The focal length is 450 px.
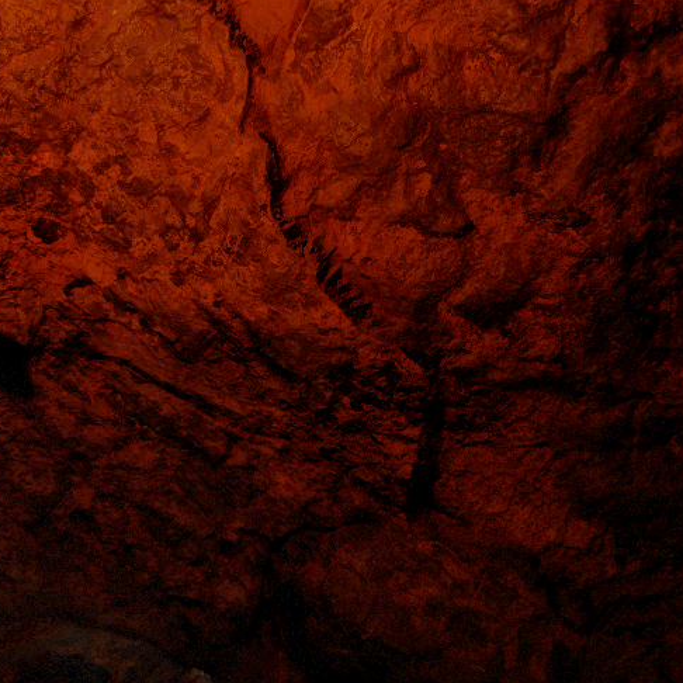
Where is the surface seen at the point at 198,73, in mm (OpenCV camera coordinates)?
(-450, -850, 1374)

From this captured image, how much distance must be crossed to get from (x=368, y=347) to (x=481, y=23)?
94 centimetres

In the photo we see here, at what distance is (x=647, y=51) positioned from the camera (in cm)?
106

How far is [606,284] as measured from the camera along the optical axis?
122 cm

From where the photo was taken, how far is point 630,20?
1044mm

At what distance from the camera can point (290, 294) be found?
132 cm

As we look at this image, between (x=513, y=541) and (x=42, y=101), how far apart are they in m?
2.14

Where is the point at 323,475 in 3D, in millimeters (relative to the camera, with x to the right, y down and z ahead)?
(-59, 476, 1676)

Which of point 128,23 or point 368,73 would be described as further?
point 128,23

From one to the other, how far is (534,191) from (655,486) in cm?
96

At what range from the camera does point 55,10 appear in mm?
1450

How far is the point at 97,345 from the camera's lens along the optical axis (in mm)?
1786

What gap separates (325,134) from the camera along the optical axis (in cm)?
122

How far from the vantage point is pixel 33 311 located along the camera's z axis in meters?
1.75

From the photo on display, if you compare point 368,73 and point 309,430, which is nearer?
point 368,73

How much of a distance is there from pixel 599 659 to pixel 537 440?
747 millimetres

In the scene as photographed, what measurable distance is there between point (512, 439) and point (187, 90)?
4.89 ft

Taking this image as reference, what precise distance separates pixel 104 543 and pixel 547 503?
1.78 metres

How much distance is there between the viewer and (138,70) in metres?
1.43

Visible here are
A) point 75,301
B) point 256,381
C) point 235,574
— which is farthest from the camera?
point 235,574

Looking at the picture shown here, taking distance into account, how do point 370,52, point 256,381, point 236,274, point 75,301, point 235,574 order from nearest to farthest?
1. point 370,52
2. point 236,274
3. point 256,381
4. point 75,301
5. point 235,574

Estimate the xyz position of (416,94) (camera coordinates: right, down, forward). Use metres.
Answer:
(0.21, -0.68, 1.17)

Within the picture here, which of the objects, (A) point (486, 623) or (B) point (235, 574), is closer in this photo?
(A) point (486, 623)
